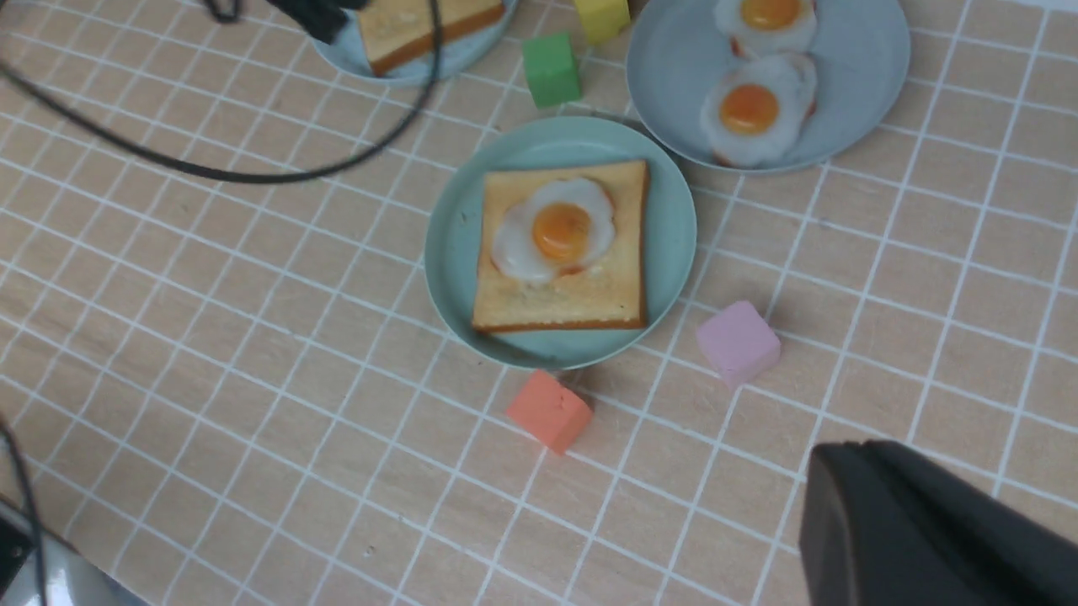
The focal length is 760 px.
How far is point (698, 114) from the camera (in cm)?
53.8
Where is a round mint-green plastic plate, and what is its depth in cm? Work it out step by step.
Location: (559, 141)
Endpoints: (425, 243), (695, 243)
Apparent size = 695 - 425 = 270 px
Physical size: about 18.6 cm
Distance = focal length * physical size / apparent size = 760 * 18.6 / 270 = 52.4 cm
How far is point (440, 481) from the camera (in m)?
0.49
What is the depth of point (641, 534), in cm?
44.8
